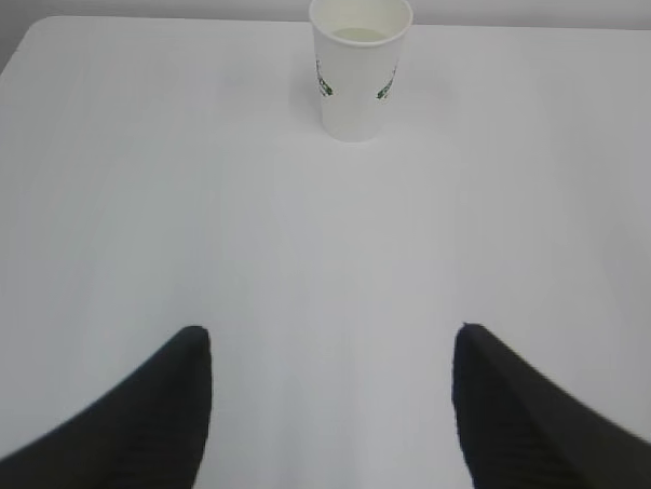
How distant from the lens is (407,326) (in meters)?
0.389

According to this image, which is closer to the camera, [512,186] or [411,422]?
[411,422]

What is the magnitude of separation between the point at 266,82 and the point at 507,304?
0.333 m

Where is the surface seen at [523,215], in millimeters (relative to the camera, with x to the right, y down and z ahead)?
(170, -25, 459)

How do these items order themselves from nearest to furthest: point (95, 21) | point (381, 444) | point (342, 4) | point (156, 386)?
point (156, 386) < point (381, 444) < point (342, 4) < point (95, 21)

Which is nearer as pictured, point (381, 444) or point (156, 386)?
point (156, 386)

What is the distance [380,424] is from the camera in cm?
34.6

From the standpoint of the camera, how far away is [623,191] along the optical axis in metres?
0.478

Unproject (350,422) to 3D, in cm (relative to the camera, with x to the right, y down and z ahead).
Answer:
(1.6, 11.4, 34.5)

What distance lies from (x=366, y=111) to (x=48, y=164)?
0.940 feet

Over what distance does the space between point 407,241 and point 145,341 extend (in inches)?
8.49

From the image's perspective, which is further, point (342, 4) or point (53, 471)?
point (342, 4)

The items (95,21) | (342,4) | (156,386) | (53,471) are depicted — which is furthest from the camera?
(95,21)

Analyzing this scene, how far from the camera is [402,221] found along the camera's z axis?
1.479ft

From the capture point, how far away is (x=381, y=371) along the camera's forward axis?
1.205 feet

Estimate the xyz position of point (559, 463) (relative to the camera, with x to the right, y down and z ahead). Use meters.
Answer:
(0.033, 0.030, 0.076)

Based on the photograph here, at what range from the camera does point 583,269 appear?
16.73 inches

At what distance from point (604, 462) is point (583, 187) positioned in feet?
1.505

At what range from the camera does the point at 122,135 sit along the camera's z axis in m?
0.501

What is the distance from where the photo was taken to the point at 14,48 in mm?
665

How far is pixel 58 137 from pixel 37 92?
7.7cm

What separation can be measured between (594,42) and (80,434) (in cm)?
69.2

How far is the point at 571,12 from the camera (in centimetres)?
64.4
